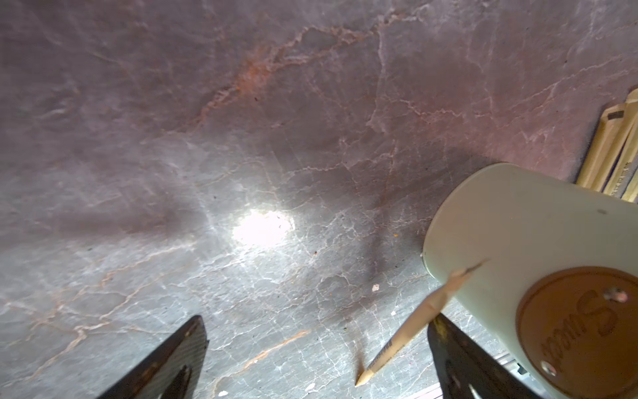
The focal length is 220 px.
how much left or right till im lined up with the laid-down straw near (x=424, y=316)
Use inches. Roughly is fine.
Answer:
Estimate: 2 inches right.
